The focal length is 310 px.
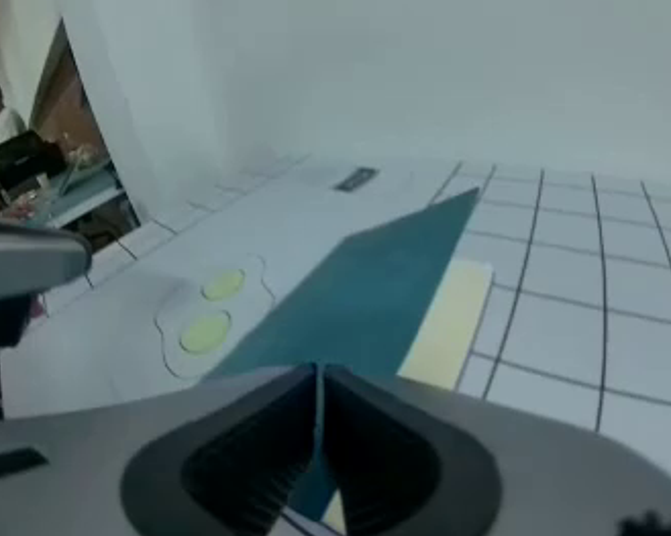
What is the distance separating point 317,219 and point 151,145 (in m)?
0.53

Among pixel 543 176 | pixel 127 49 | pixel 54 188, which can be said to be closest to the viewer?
pixel 543 176

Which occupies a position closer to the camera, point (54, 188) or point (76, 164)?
point (54, 188)

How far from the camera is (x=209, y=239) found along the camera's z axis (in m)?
0.39

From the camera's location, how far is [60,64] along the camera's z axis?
1167mm

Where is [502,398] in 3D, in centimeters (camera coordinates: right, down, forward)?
(10.1, 8.2, 17.5)

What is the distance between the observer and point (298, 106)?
53.6cm

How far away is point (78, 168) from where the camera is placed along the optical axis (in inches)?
43.68

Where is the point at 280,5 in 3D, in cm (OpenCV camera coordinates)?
(-9.5, -45.4, 41.1)

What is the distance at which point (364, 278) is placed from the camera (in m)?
0.28

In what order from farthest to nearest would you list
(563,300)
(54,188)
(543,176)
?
(54,188)
(543,176)
(563,300)

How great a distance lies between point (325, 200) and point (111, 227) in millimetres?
2427

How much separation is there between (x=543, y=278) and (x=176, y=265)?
1.269 ft

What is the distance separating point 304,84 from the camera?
495mm

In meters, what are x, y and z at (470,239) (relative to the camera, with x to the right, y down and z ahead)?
(0.135, -0.026, 0.295)

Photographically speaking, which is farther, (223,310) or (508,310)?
(223,310)

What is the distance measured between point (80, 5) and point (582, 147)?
42.34 inches

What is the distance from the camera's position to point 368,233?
0.33 m

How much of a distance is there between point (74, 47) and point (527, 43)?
1112mm

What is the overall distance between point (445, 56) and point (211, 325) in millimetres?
434

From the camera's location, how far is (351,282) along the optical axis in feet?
0.91

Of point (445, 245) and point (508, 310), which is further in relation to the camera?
point (445, 245)

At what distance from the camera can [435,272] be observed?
26.7cm
